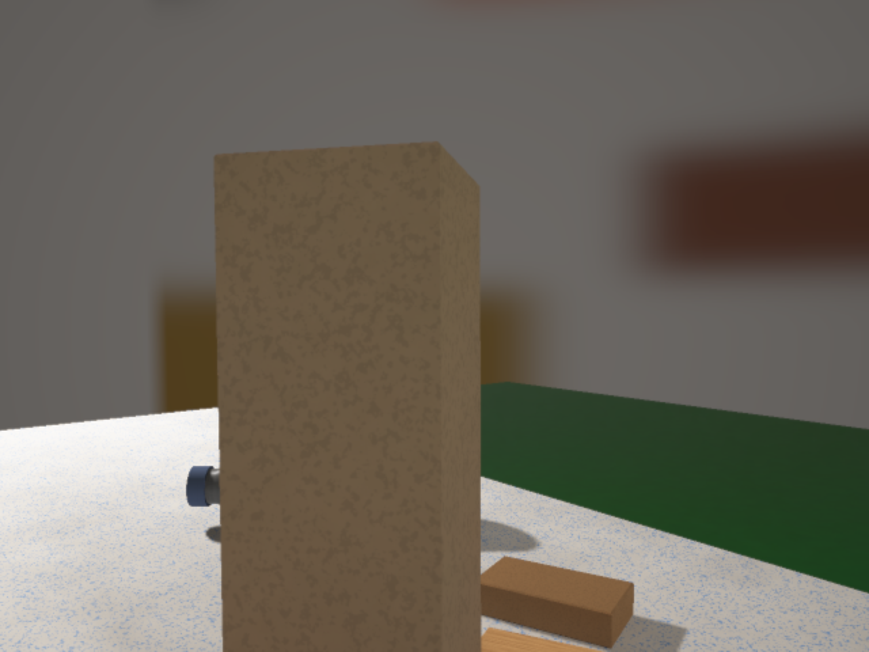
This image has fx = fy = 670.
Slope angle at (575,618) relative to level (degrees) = 90°
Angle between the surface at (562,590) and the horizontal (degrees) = 0°
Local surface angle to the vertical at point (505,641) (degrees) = 90°
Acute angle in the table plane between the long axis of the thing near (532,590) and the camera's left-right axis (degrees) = 31°
